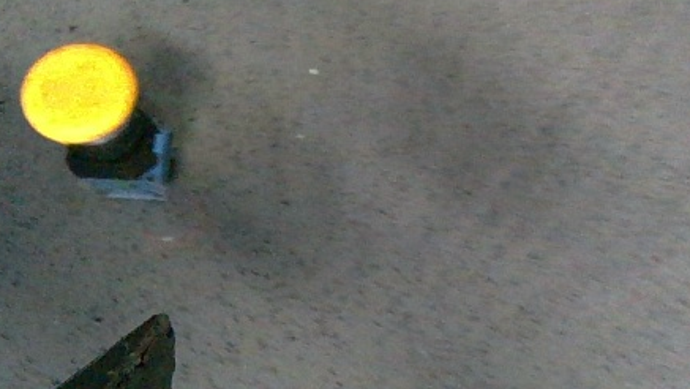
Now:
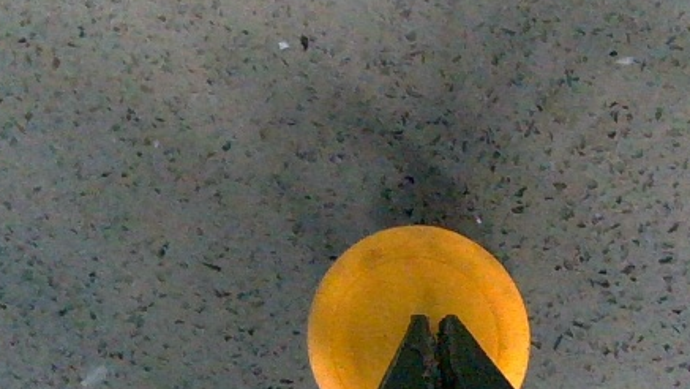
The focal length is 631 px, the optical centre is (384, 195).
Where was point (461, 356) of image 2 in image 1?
on the gripper
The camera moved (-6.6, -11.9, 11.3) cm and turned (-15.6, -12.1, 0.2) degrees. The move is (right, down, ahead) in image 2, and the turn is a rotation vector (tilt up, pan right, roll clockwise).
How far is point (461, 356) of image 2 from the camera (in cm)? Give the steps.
Match in image 1: it moves with the camera, so can't triangulate
Depth by eye: about 8.8 cm
